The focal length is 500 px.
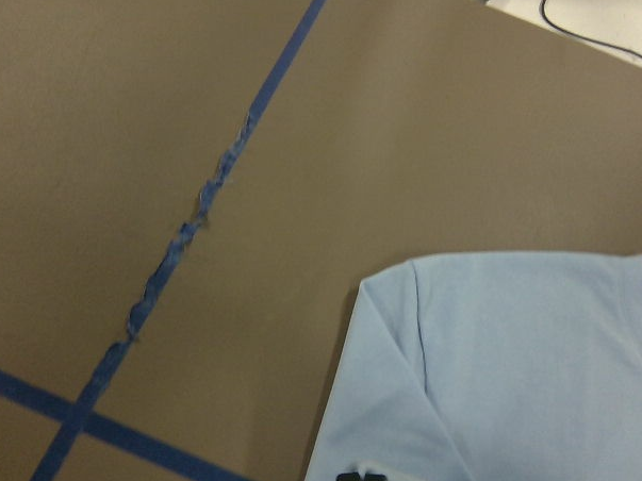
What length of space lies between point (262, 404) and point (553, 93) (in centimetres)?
33.7

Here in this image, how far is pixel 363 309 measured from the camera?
11.22 inches

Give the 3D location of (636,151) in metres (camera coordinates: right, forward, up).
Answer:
(0.251, 0.390, 0.071)

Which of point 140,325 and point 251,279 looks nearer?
point 140,325

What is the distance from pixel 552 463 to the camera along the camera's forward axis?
26.7 cm

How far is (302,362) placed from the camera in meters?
0.273

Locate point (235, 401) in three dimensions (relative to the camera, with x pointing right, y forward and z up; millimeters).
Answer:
(-44, 258, -84)

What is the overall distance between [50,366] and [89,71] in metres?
0.204

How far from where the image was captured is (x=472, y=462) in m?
0.261

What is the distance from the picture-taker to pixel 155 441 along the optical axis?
243 mm

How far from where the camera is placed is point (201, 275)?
0.288 meters

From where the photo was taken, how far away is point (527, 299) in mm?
312

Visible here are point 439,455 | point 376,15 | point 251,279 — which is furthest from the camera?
point 376,15

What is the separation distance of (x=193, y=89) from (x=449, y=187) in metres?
0.193

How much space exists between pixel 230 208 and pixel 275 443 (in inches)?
5.54

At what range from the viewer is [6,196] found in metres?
0.292

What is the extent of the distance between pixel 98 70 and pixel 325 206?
18.6cm

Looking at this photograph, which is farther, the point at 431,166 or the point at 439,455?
the point at 431,166

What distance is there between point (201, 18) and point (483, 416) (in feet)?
1.127

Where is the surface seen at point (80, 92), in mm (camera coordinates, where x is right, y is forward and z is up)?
(-162, 335, 100)

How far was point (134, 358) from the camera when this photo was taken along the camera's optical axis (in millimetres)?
260

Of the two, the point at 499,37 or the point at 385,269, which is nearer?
the point at 385,269

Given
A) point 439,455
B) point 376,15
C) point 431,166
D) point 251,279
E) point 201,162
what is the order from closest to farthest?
point 439,455
point 251,279
point 201,162
point 431,166
point 376,15
